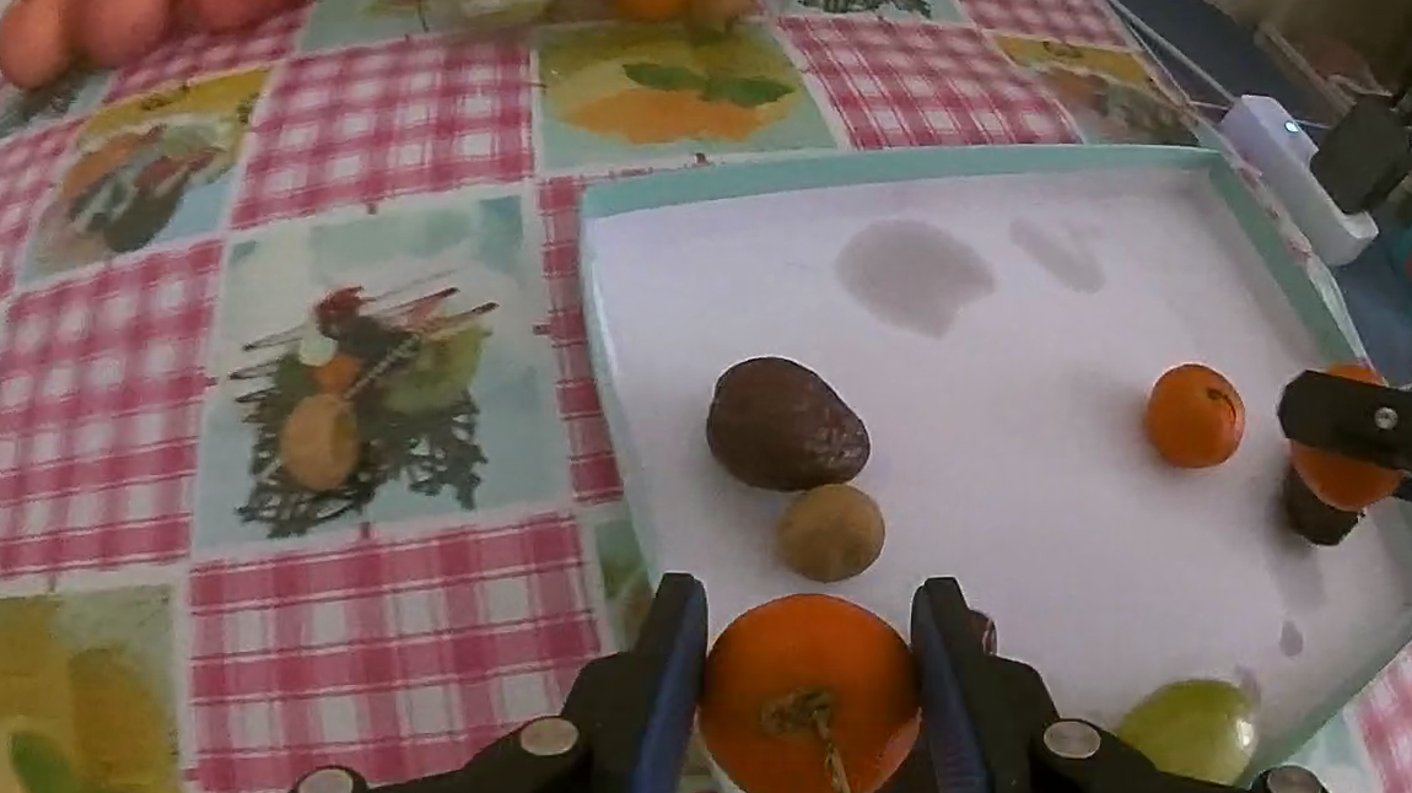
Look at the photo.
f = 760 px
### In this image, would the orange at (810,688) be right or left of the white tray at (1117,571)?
left

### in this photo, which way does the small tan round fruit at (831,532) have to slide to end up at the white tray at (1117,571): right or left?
right

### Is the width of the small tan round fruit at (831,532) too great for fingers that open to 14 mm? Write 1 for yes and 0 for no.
1

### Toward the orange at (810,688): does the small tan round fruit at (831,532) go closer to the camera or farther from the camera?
closer

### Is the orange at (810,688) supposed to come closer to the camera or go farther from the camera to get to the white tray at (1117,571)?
farther

